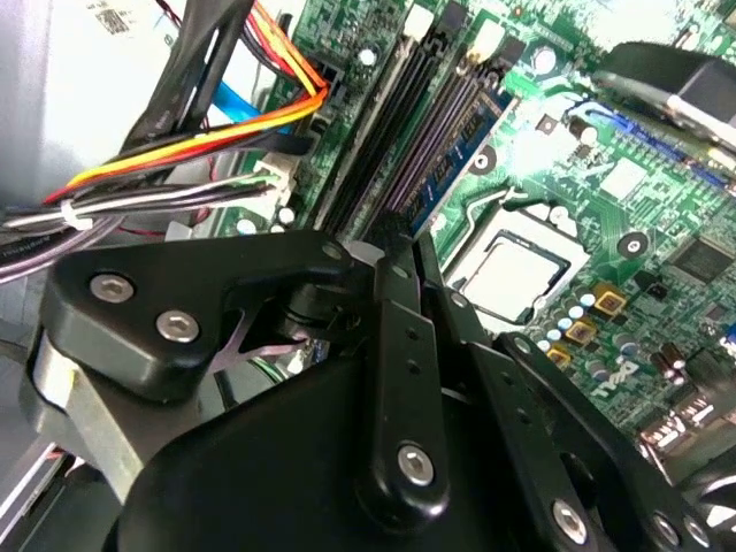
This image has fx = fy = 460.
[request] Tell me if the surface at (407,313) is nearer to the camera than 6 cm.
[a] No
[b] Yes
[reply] [a] No
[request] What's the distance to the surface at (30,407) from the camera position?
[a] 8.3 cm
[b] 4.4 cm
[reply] [a] 8.3 cm
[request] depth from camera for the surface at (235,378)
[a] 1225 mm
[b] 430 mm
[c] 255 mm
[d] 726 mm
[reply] [c] 255 mm
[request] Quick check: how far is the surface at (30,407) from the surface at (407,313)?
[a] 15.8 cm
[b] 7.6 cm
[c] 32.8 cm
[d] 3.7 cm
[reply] [b] 7.6 cm
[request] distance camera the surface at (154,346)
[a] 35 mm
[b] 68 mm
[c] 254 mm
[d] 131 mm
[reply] [b] 68 mm
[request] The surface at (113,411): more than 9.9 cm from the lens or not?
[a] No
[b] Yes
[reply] [a] No
